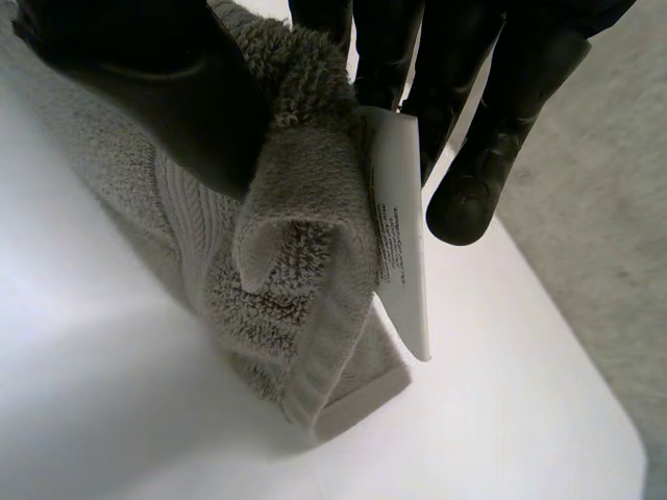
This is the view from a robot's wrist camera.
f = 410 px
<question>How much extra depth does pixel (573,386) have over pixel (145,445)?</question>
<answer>332 mm</answer>
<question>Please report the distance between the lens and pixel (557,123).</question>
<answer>612 mm</answer>
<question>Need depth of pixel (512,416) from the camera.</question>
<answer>422 mm</answer>
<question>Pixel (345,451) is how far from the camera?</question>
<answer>282 mm</answer>
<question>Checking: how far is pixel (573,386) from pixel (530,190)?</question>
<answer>299 mm</answer>
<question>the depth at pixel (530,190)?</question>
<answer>652 mm</answer>
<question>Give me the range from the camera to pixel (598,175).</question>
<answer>589 mm</answer>
